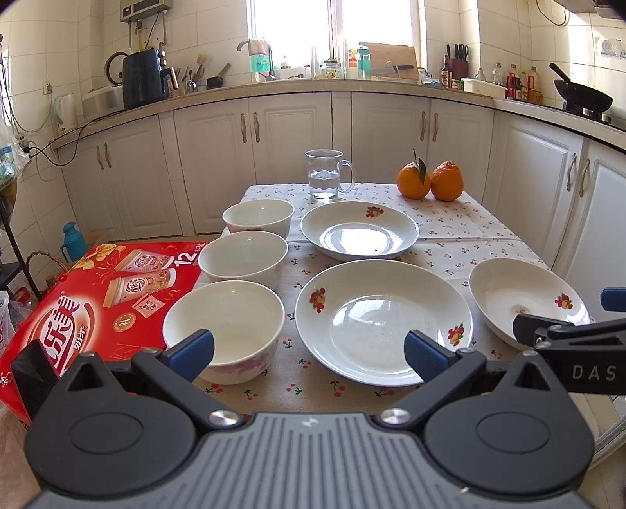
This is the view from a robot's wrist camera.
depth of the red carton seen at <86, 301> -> 383 mm.
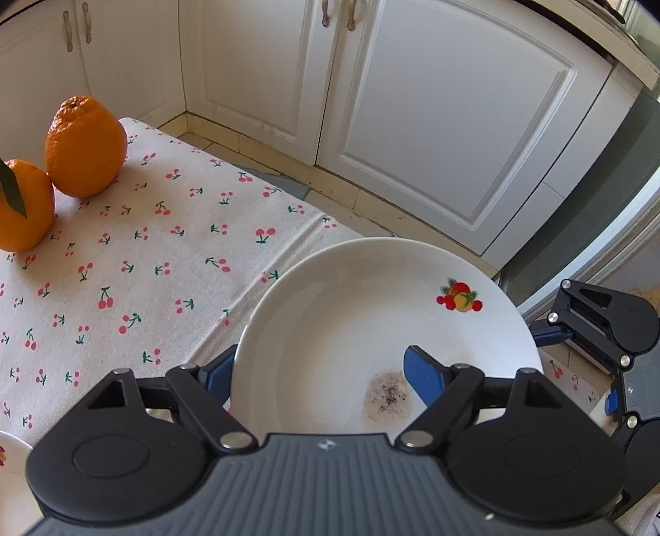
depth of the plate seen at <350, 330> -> 163 mm.
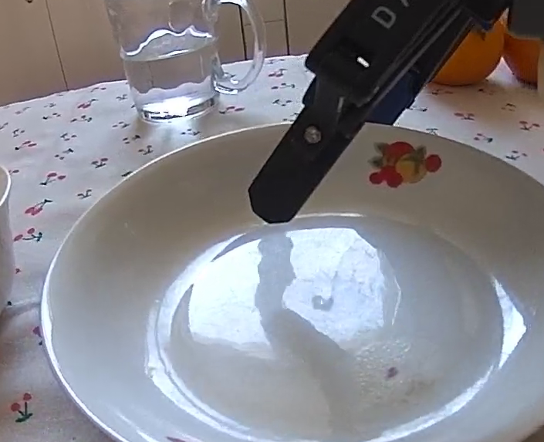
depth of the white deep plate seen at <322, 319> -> 186 mm.
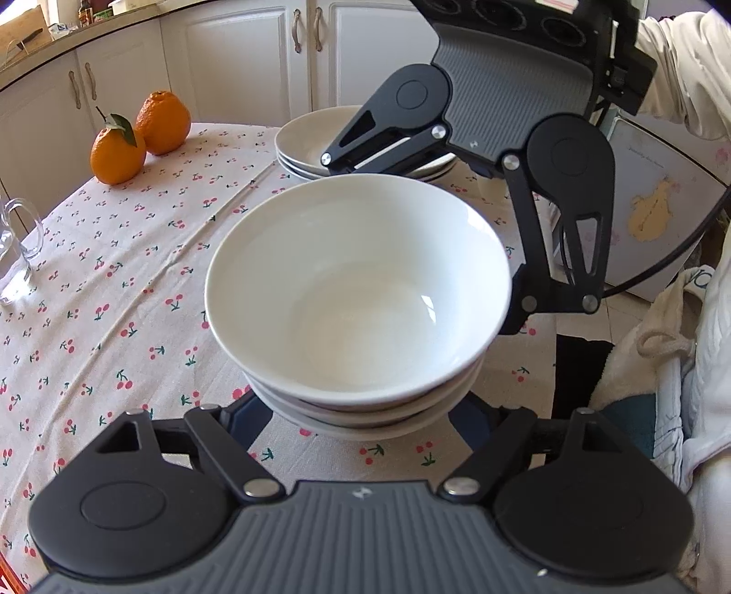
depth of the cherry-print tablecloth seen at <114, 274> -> 238 mm.
